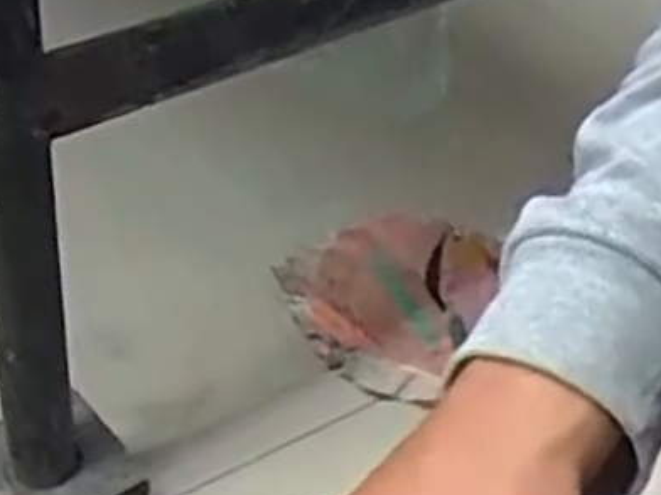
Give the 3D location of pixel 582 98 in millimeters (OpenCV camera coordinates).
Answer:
(188, -111, 911)

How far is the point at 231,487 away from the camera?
63.6 cm

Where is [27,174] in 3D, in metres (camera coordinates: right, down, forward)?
(-0.118, -0.028, 0.473)

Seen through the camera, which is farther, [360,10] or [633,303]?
[360,10]

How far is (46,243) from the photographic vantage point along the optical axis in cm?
50.6

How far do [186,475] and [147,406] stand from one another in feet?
0.176

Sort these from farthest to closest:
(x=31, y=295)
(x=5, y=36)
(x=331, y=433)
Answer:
1. (x=331, y=433)
2. (x=31, y=295)
3. (x=5, y=36)

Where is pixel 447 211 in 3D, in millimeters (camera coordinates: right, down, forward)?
(88, -27, 911)

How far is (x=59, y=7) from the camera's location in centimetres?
139.1

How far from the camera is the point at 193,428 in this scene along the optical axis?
66.9 centimetres

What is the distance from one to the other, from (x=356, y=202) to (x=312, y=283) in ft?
0.392

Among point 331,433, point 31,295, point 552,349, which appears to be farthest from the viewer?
point 331,433

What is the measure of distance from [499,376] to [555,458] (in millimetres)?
25

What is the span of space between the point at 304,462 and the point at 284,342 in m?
0.089

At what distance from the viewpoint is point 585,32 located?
2.867 feet

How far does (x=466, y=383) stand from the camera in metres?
0.300

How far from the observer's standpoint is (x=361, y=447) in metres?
0.666

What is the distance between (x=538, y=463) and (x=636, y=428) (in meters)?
0.034

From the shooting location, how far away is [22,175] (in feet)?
1.550

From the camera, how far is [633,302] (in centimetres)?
30.2

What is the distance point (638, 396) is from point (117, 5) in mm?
1230

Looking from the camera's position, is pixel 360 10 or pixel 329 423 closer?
pixel 360 10

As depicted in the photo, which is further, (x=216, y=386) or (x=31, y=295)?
(x=216, y=386)
